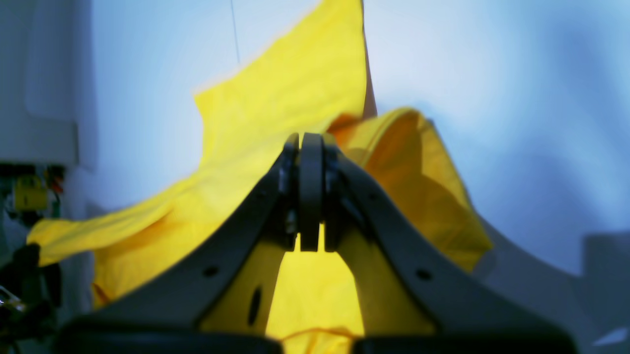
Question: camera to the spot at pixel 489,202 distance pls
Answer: 14.0 cm

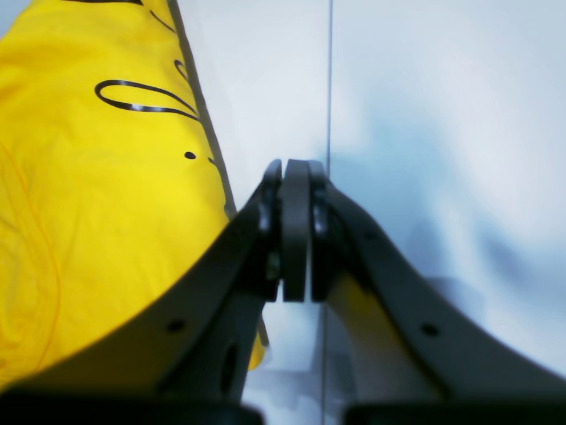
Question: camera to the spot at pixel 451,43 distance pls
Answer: 15.3 cm

